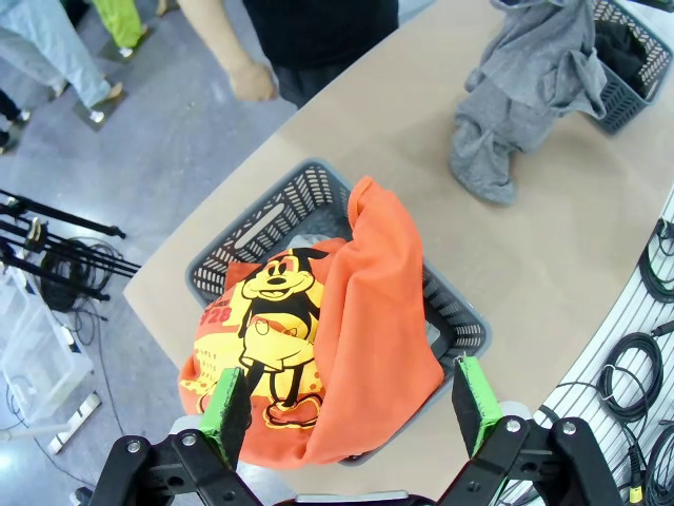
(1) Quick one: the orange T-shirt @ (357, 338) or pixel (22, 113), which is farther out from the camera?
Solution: The farther one is pixel (22, 113).
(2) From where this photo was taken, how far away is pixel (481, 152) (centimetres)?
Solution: Somewhere near 49.4 cm.
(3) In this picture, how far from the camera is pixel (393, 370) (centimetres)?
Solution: The camera is 36.9 cm from pixel (393, 370).
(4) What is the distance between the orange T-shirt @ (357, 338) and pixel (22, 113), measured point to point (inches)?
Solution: Roughly 109.0 in in a straight line.
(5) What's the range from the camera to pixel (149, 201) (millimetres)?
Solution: 1602 mm from the camera.
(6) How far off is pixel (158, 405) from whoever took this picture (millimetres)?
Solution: Depth: 1410 mm.
